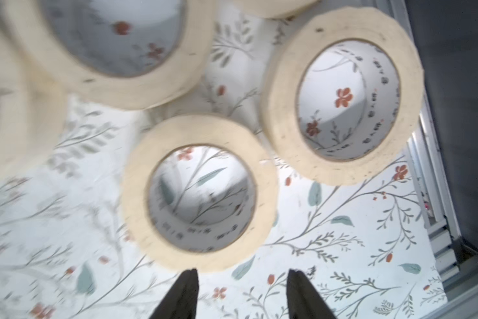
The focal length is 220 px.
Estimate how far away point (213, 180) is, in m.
0.20
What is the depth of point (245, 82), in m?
0.18
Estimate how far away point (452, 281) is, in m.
0.29
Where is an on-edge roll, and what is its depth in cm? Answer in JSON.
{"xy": [138, 77], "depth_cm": 13.7}
